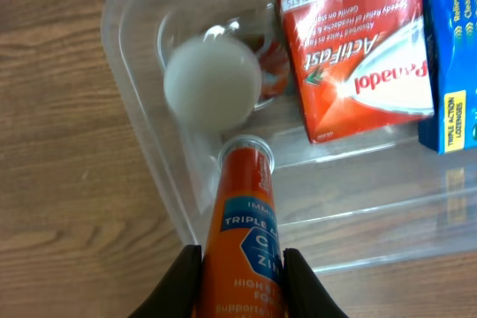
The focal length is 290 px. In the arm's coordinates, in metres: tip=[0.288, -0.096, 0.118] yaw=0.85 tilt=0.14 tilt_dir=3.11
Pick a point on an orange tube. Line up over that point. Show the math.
Orange tube: at (241, 279)
Where the gripper would land: (253, 145)
Error right in the picture ≈ 0.003 m
Error up in the picture ≈ 0.010 m (as if seen from straight overhead; perspective puts the point's pixel below the landing spot)
Picture right, in the arm's axes = (cos(yaw), sin(yaw)) = (cos(0.85), sin(0.85)) = (0.660, 0.751)
Picture up, in the arm's axes = (-sin(yaw), cos(yaw)) = (-0.751, 0.660)
Move = error right × picture right + error up × picture up = 0.003 × (0.660, 0.751) + 0.010 × (-0.751, 0.660) = (-0.006, 0.009) m
Target = tip + move = (0.288, -0.096) + (-0.006, 0.009) = (0.282, -0.087) m
Length of the move = √((-0.006)² + 0.009²) = 0.011 m
Lined up before the move (within 0.02 m)? 0.011 < 0.02, so yes
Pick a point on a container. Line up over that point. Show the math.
Container: at (384, 202)
Where the gripper would land: (253, 145)
Error right in the picture ≈ 0.105 m
Error up in the picture ≈ -0.044 m
Picture right, in the arm's axes = (cos(yaw), sin(yaw)) = (cos(0.85), sin(0.85)) = (0.660, 0.751)
Picture up, in the arm's axes = (-sin(yaw), cos(yaw)) = (-0.751, 0.660)
Move = error right × picture right + error up × picture up = 0.105 × (0.660, 0.751) + (-0.044) × (-0.751, 0.660) = (0.102, 0.050) m
Target = tip + move = (0.288, -0.096) + (0.102, 0.050) = (0.390, -0.046) m
Length of the move = √(0.102² + 0.050²) = 0.114 m
Lined up before the move (within 0.02 m)? 0.114 ≥ 0.02, so no
